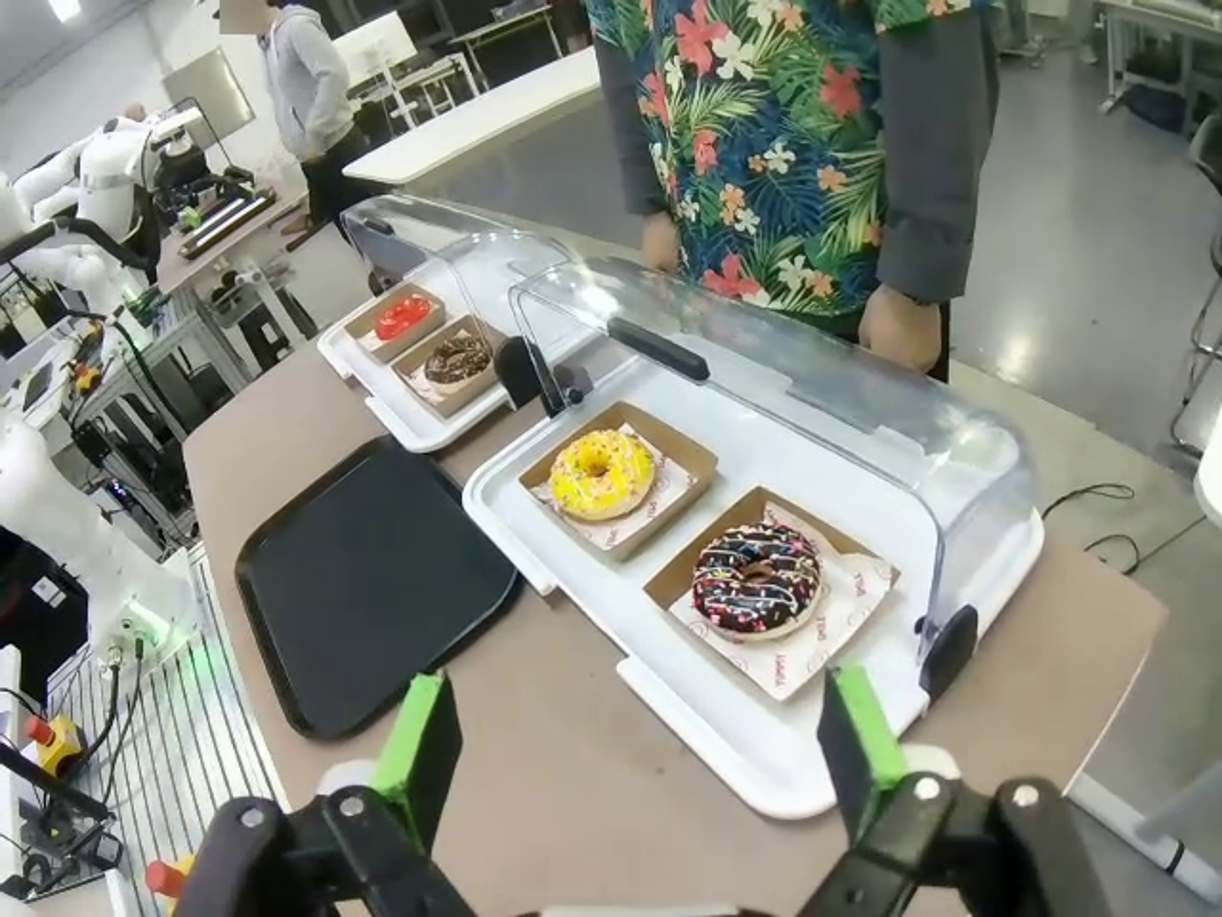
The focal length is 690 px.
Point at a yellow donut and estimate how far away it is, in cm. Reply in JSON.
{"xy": [600, 478], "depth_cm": 61.8}
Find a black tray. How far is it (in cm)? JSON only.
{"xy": [367, 581], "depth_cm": 64.8}
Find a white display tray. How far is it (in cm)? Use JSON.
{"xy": [757, 744], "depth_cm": 42.5}
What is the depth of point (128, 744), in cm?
74.1
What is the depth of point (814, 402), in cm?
37.2
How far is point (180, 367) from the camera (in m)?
2.31
